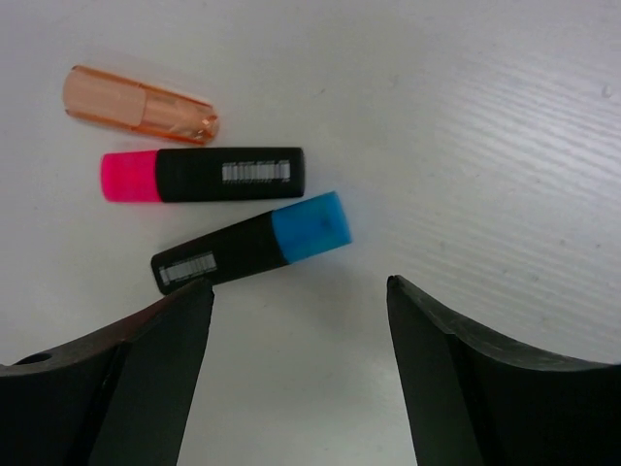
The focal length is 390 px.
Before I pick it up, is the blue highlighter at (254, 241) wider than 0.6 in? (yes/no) Yes
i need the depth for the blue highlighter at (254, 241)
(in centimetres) Approximately 18.3 cm
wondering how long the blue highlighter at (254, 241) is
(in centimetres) Approximately 10.3 cm
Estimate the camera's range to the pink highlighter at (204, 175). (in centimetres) Approximately 18.8 cm
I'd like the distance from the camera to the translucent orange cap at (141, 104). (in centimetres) Approximately 19.1 cm
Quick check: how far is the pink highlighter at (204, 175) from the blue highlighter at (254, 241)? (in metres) Approximately 0.041 m
